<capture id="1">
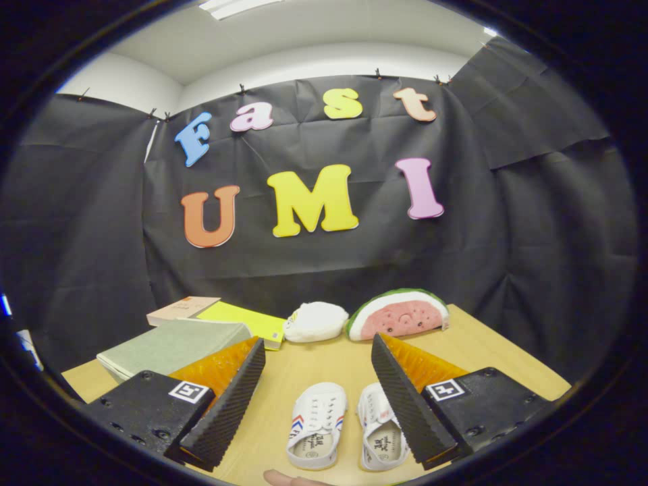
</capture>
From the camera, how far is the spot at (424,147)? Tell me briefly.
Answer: It's roughly 81.4 cm from the lens.
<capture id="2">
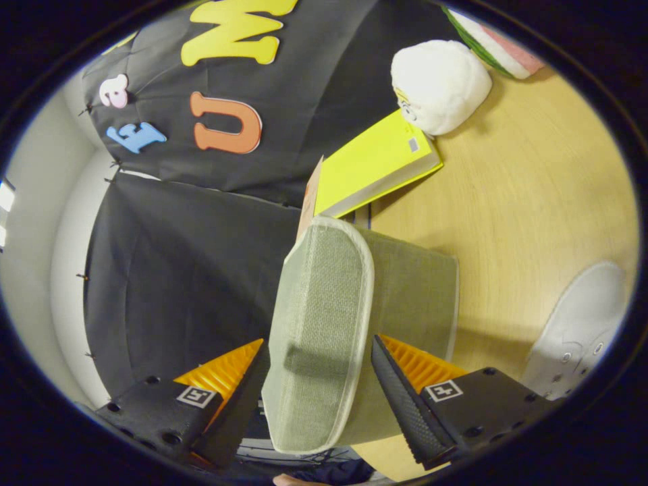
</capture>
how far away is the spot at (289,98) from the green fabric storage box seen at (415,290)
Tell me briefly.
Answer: roughly 62.4 cm
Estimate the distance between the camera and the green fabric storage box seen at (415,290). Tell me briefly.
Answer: That's 17.5 cm.
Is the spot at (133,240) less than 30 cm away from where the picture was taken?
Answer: Nope.
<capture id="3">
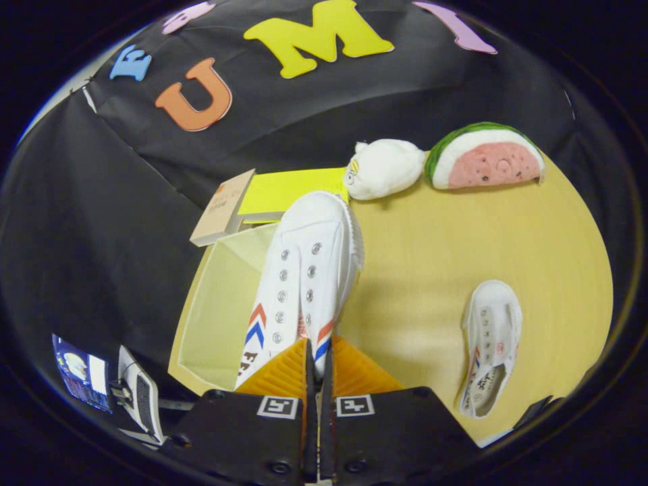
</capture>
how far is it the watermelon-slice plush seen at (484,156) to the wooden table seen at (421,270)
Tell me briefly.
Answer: Close to 30.1 cm.
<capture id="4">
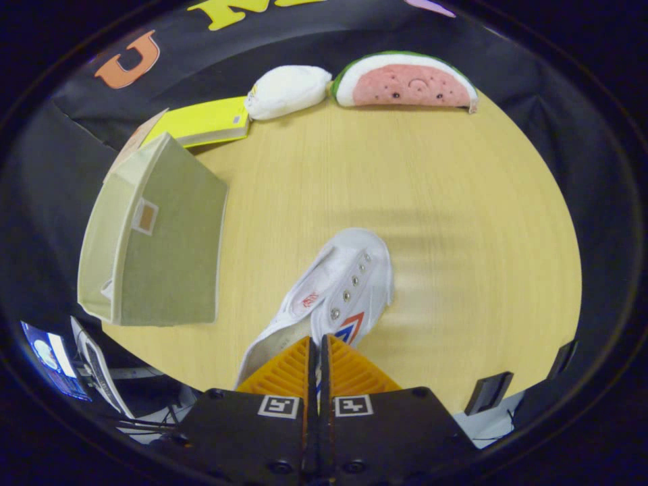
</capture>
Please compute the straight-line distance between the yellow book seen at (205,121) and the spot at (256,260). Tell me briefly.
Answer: approx 38.9 cm
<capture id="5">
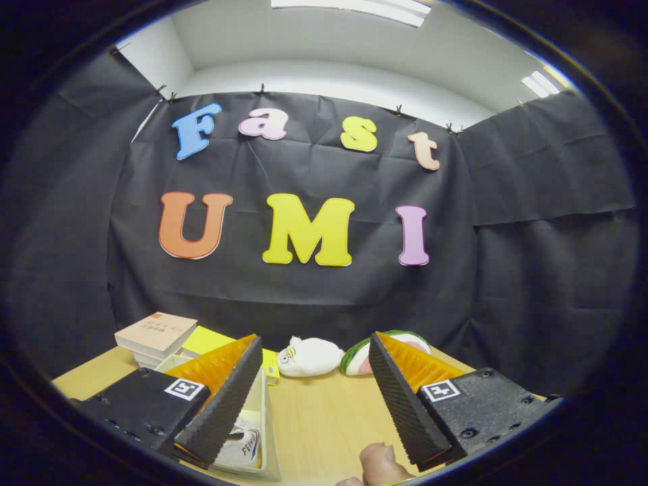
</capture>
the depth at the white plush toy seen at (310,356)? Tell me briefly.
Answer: Maybe 49.9 cm.
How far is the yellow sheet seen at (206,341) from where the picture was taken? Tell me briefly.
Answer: Approximately 45.6 cm.
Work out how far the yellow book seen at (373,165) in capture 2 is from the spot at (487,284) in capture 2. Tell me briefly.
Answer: Estimated: 26.8 cm.
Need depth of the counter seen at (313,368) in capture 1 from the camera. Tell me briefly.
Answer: I'd estimate 39.8 cm.
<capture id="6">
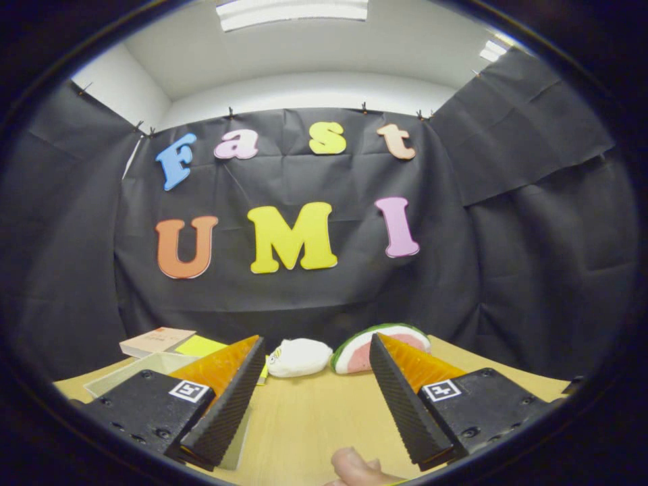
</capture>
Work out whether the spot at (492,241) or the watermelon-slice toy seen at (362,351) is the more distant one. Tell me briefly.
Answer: The spot at (492,241) lies farther out.
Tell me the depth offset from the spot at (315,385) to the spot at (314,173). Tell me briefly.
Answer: The gap is 47.9 cm.
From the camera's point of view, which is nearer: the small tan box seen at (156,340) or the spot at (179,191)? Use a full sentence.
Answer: The closer one is the small tan box seen at (156,340).
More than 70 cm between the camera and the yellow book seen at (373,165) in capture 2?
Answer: Nope.
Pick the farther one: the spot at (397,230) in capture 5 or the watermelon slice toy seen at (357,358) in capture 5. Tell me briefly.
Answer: The spot at (397,230) in capture 5 sits farther back.
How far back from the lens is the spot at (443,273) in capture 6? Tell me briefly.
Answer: Estimated at 88.3 cm.
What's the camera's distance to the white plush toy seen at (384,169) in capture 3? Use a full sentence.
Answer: The camera is 41.5 cm from the white plush toy seen at (384,169) in capture 3.
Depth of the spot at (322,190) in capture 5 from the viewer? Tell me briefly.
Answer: 86.4 cm from the camera.
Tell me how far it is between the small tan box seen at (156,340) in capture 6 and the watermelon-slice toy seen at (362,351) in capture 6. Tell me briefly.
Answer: Somewhere around 60.9 cm.
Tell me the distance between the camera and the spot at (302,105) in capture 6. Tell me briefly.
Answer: 103.1 cm from the camera.
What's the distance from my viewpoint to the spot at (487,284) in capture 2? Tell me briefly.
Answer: About 16.3 cm.
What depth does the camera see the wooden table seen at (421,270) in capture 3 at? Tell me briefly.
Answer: 34.7 cm or so.
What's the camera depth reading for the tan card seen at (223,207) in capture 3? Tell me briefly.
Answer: I'd estimate 54.0 cm.
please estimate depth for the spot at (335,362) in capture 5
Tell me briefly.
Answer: 52.0 cm, roughly.
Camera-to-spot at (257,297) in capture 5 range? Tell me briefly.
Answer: Roughly 76.7 cm from the viewpoint.
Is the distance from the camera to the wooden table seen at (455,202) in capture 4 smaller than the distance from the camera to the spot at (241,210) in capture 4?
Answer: Yep.
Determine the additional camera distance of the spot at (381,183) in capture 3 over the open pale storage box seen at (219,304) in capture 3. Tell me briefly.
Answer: My estimate is 7.9 cm.
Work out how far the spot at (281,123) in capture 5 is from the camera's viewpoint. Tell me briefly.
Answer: Estimated at 85.9 cm.
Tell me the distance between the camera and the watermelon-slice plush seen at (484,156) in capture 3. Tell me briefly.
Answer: Looks like 31.4 cm.
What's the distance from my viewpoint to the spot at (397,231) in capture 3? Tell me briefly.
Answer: The spot at (397,231) in capture 3 sits about 41.8 cm away.
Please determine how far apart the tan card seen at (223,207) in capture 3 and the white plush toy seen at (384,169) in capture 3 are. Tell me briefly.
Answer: They're about 42.0 cm apart.
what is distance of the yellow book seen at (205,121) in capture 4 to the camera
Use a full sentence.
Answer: The camera is 35.9 cm from the yellow book seen at (205,121) in capture 4.
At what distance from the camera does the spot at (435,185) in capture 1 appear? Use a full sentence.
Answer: The camera is 81.4 cm from the spot at (435,185) in capture 1.
